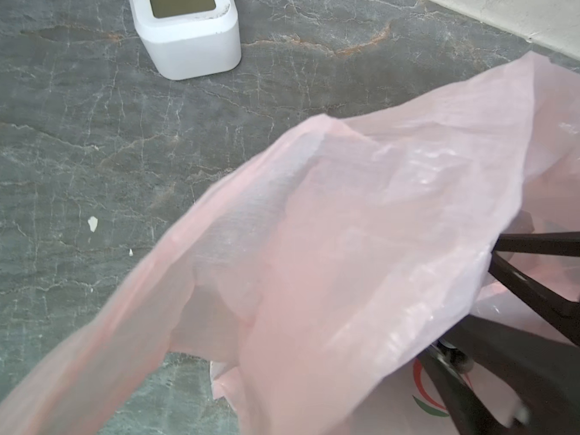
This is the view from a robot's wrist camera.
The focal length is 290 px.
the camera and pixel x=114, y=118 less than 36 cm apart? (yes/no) yes
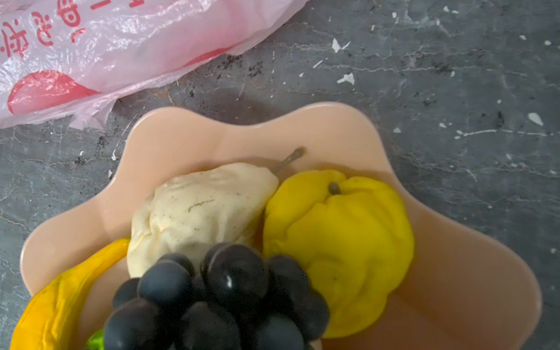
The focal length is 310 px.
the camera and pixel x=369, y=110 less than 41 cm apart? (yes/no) yes
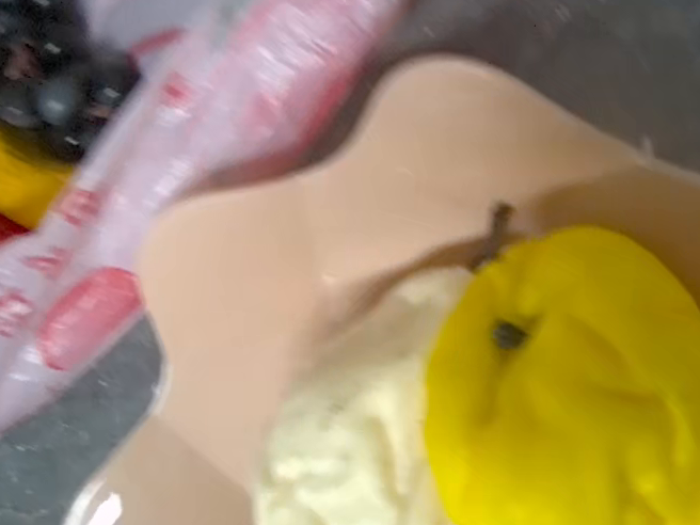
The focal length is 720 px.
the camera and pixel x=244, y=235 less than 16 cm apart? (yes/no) no
